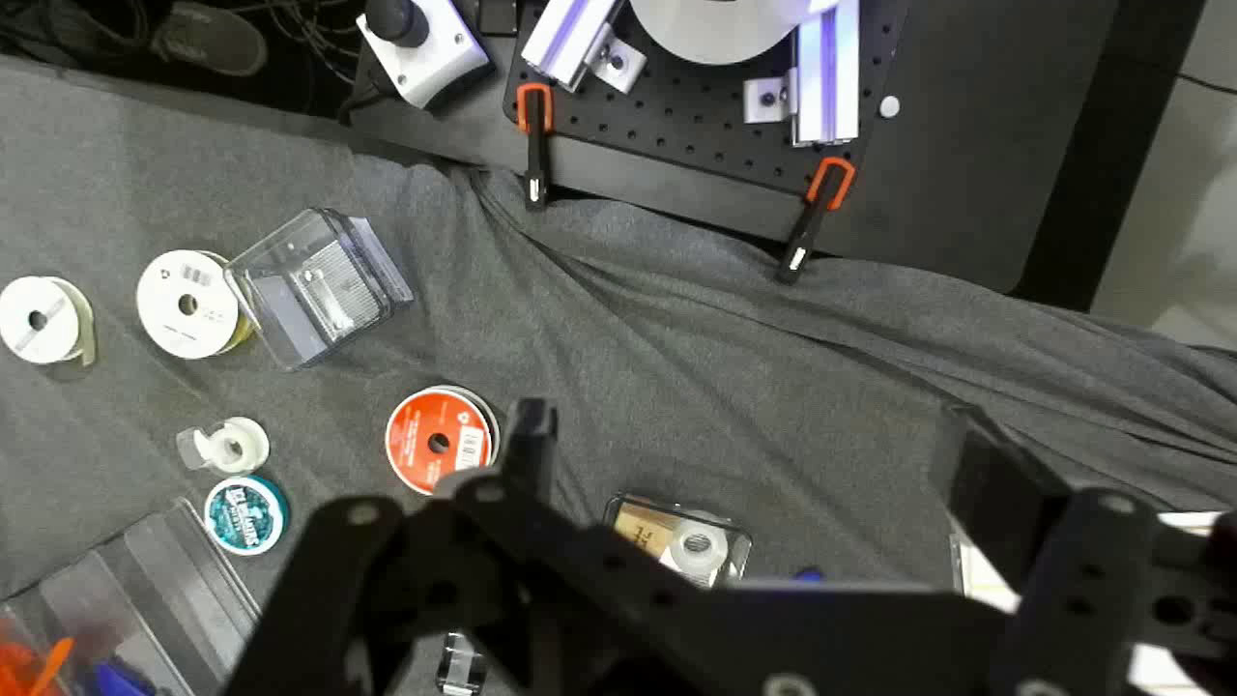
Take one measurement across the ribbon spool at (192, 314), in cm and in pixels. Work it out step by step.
Real span ≈ 10.1 cm
Edge pixels: (168, 253), (209, 356)
Span in pixels = √((209 − 168)² + (356 − 253)²) = 111 px
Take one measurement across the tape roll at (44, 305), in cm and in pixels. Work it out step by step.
Real span ≈ 8.3 cm
Edge pixels: (47, 277), (47, 363)
Span in pixels = 363 − 277 = 86 px
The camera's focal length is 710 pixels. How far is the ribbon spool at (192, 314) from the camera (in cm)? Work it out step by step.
Depth = focal length × real span / span in pixels = 710 × 10.1 / 111 = 64.6 cm
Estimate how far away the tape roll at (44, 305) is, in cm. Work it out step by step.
Depth = focal length × real span / span in pixels = 710 × 8.3 / 86 = 68.5 cm
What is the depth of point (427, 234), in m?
0.647
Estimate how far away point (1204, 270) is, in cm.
92.5
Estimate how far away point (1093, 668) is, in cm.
7.3
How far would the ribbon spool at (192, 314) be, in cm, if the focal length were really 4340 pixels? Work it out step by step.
Depth = focal length × real span / span in pixels = 4340 × 10.1 / 111 = 394.9 cm
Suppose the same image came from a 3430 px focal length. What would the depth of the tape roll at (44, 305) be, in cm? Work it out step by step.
Depth = focal length × real span / span in pixels = 3430 × 8.3 / 86 = 331.0 cm
